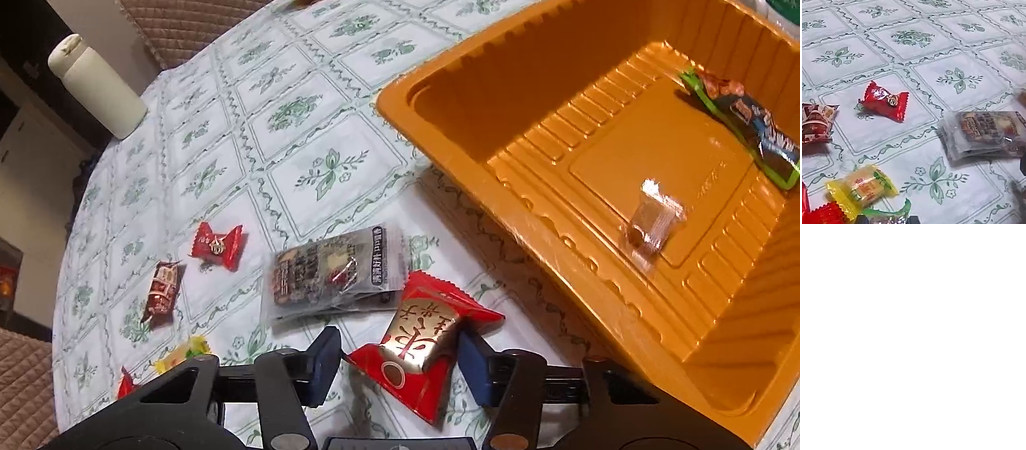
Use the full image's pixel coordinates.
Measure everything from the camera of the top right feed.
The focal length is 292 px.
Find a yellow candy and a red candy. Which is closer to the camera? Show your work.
Yellow candy: pixel (861, 185), depth ≈ 19.2 cm
Red candy: pixel (884, 99), depth ≈ 24.1 cm
Comparison: 19.2 < 24.1
Closer: yellow candy
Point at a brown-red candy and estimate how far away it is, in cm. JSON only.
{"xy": [815, 122], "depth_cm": 21.9}
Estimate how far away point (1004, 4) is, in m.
0.444
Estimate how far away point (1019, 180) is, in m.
0.220
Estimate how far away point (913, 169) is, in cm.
21.8
